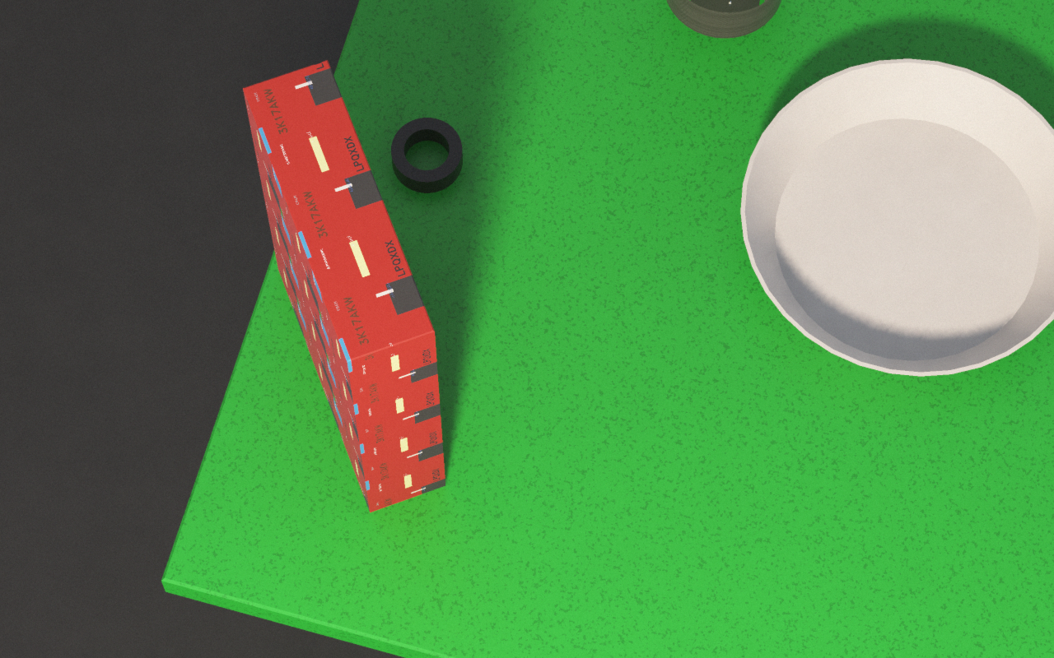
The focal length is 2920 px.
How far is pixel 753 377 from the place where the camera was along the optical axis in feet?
6.631

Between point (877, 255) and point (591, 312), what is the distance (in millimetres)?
205

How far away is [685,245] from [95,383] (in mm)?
1059

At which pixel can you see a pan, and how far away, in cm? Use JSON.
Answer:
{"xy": [906, 216], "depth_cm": 206.2}

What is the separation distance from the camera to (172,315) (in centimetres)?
298.4

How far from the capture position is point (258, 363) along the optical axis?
2.024m

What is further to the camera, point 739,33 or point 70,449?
point 70,449

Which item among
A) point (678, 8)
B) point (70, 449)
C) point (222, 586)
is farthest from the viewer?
point (70, 449)

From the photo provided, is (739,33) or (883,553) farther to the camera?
(739,33)

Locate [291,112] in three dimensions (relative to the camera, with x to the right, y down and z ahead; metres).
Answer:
(-0.143, -0.132, 1.777)

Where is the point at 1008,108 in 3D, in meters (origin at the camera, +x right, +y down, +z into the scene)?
(0.339, -0.156, 2.058)

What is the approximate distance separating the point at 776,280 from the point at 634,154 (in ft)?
0.477

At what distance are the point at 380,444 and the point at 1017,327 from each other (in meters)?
0.461

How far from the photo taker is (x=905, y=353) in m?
2.024

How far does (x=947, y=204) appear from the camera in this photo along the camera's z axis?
2.066 m

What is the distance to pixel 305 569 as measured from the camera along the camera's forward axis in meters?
1.969

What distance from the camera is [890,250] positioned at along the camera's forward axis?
80.80 inches

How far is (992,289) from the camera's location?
80.39 inches
